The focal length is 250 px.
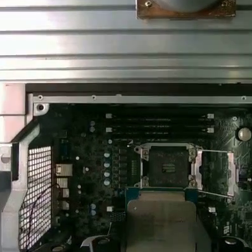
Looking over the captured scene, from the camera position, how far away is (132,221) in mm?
153

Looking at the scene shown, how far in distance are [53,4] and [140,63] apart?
17.3 centimetres

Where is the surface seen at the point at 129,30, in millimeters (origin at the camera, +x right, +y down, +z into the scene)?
(6, -155, 405)

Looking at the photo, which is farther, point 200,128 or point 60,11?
point 60,11

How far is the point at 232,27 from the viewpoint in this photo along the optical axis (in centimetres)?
39.0

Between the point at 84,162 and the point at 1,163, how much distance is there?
143 millimetres

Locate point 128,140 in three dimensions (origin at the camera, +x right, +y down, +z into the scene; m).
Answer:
(0.005, 0.022, 0.379)

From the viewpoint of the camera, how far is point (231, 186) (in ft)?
1.041

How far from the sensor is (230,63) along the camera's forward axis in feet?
1.278

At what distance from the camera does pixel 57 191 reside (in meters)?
0.368

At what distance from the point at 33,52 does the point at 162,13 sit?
21.6cm

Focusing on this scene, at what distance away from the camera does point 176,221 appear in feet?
0.491

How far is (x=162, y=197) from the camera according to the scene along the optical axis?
155mm

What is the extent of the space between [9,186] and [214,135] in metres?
0.329

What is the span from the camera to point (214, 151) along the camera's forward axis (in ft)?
1.205

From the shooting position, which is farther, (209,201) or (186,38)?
(186,38)

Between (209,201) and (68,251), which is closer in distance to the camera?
(68,251)
